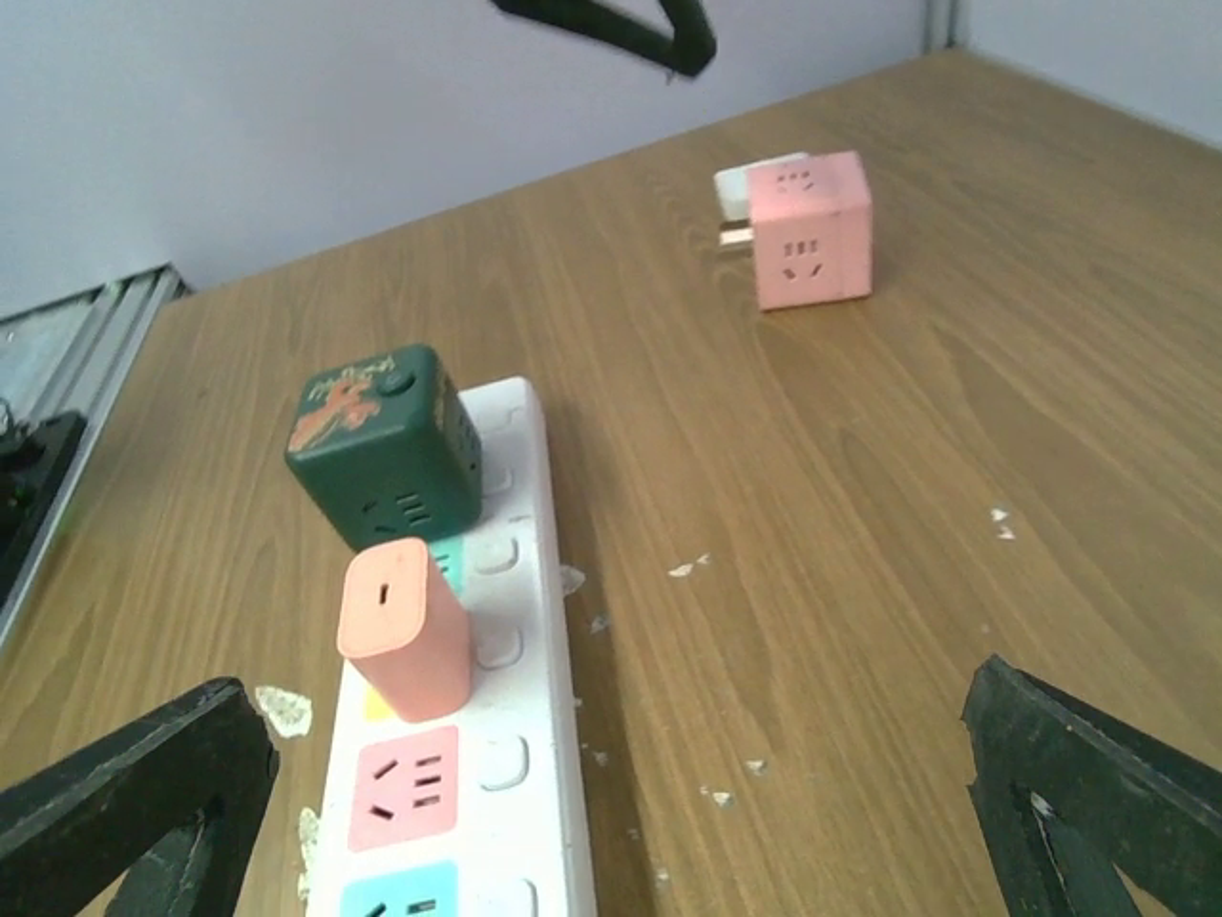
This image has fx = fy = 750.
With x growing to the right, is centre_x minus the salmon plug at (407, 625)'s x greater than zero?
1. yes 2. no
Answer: 1
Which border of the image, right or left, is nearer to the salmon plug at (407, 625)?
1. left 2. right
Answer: 1
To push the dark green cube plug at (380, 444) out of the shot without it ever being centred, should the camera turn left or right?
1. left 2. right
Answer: 2
